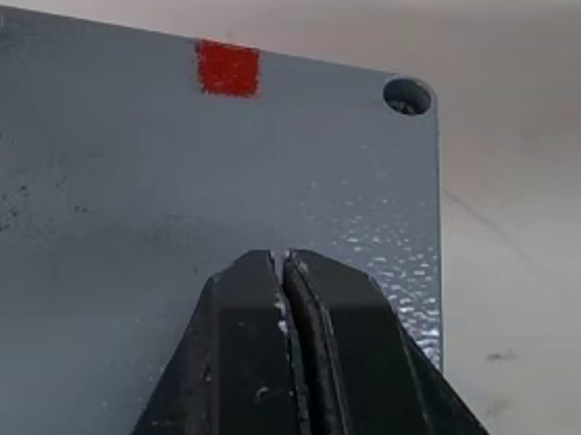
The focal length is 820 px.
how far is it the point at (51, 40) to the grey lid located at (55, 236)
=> 3.2 centimeters.
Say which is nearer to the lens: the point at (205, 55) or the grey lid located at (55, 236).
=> The grey lid located at (55, 236).
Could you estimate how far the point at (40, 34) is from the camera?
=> 11.6 centimeters.
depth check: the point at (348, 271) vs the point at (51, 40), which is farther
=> The point at (51, 40).
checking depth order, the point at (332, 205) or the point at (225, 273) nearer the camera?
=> The point at (225, 273).
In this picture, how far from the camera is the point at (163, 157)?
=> 11.1 centimeters.
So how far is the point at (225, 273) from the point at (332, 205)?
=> 2.5 centimeters.
